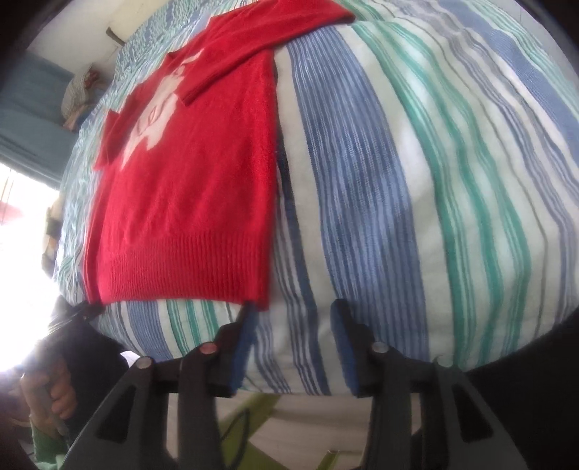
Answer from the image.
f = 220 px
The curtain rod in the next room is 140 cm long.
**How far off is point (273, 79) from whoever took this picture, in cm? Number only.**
14.3

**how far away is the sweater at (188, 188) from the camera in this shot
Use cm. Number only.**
15.4

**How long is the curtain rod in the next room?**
The curtain rod in the next room is 140 cm long.

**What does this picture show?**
A red long-sleeved garment with a white design lies spread out on striped fabric, with dark gripper fingers at the bottom of the view.

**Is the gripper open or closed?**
It is open.

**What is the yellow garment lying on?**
The garment is red, and it's on striped fabric.

